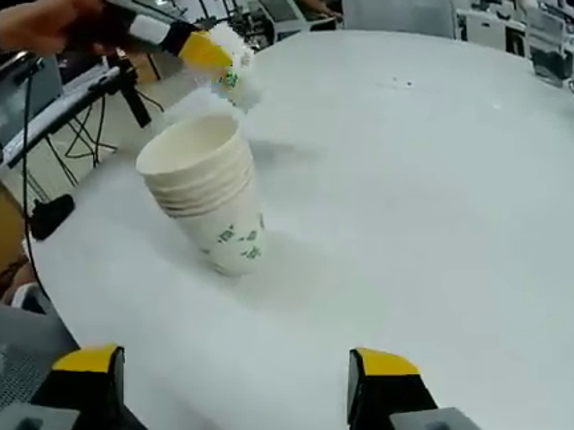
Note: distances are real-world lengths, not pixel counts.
The distance of point <319, 71> from point <261, 341> is about 58.0 centimeters.
The distance from the camera to point <259, 268> is 23.3 centimeters.
By my estimate, point <368, 44> is 71.2 centimeters from the camera.
In this image, the depth of point <262, 315> is roughly 20.2 centimeters.
Relative to the camera, point <261, 341> sits at a depth of 18.6 centimeters.
In camera coordinates, point <429, 65> has a depth of 52.7 centimeters.
